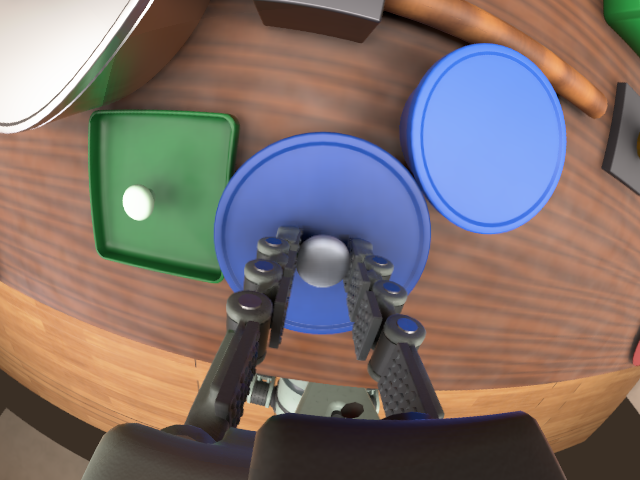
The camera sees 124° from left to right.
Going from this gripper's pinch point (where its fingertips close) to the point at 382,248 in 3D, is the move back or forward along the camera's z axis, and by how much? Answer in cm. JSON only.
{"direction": "forward", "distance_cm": 2.0}

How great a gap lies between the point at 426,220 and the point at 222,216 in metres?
0.115

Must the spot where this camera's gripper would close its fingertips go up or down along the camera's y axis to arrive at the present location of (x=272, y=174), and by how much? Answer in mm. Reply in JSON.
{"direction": "up", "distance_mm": 48}

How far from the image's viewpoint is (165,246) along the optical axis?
228 millimetres

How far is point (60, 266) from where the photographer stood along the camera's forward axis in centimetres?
24.2

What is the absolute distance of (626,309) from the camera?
0.274 m

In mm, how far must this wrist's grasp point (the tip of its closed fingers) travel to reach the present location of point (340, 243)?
15

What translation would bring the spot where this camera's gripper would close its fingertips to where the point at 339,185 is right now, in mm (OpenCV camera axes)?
(9, -42, 6)

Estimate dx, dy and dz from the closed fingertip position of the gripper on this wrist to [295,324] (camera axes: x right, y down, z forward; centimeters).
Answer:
(-1.7, 4.2, 4.0)

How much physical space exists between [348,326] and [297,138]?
12.1cm

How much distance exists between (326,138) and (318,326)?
4.66 inches

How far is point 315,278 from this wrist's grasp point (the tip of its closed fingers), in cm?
0.7

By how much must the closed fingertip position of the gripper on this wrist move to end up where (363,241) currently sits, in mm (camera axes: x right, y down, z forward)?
(22, -12, 8)

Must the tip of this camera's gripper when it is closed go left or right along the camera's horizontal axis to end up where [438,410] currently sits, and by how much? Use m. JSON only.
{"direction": "right", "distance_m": 0.029}

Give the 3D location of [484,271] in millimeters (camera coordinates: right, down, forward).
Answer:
(150, 29, 241)

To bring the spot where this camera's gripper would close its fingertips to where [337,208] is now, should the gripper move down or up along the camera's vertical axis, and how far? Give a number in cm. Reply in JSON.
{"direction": "up", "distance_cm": 3.0}

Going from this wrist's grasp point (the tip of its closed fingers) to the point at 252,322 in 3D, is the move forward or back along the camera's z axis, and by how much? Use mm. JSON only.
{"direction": "back", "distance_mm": 66}

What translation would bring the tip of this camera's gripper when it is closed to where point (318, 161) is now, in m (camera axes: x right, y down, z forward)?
(-0.002, -0.054, 0.001)

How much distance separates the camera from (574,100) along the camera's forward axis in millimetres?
159

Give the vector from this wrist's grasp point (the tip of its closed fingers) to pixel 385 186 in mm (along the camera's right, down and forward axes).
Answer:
(34, -42, 6)
